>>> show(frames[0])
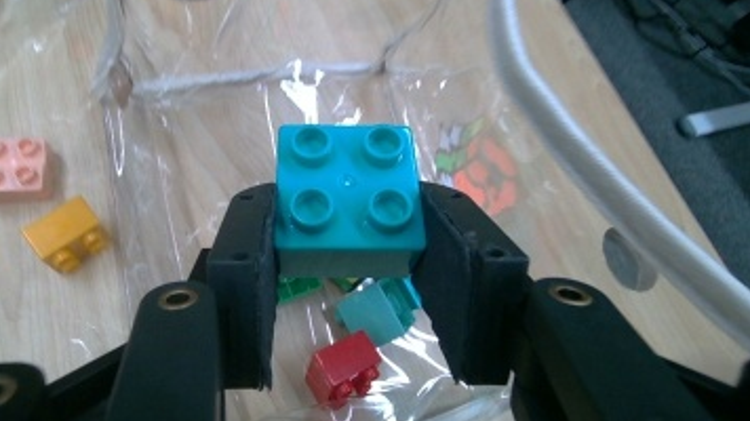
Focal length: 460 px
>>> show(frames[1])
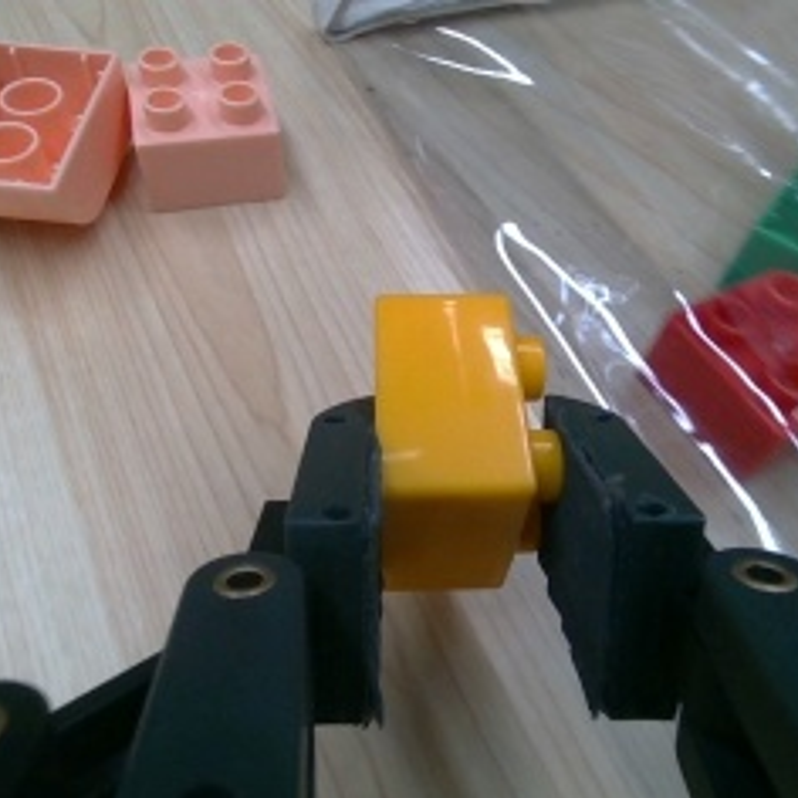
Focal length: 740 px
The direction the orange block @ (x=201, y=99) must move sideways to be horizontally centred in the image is right.
